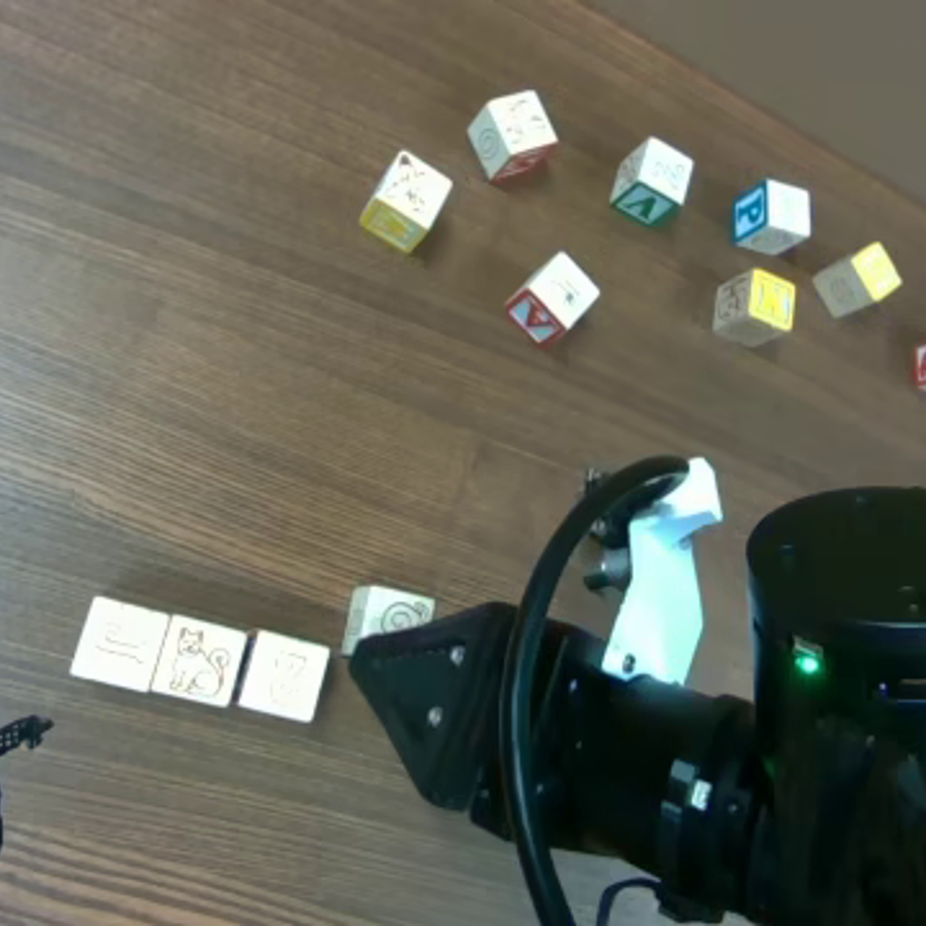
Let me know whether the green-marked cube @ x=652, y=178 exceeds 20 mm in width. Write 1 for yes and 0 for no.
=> 1
